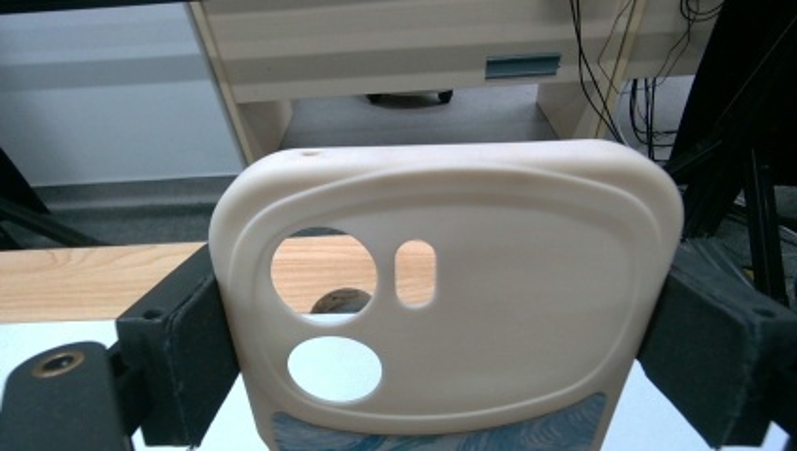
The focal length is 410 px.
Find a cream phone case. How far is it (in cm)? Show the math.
Location: (442, 282)
Edges: (222, 295), (656, 295)
Apparent size = 656 - 222 = 434 px
True size ≈ 8.1 cm
Distance from the camera = focal length * true size / apparent size = 410 * 8.1 / 434 = 7.7 cm
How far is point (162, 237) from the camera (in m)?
1.376
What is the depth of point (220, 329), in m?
0.076
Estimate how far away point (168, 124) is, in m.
1.313
